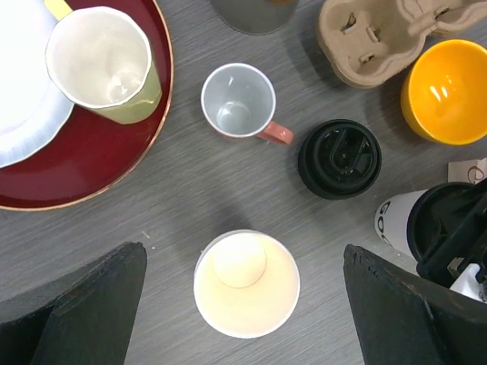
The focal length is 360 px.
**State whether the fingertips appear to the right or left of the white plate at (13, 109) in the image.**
Right.

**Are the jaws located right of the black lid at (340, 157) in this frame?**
No.

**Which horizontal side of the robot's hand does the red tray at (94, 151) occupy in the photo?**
Left.

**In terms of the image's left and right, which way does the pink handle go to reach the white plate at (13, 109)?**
Left.

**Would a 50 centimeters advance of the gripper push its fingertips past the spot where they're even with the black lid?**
Yes.

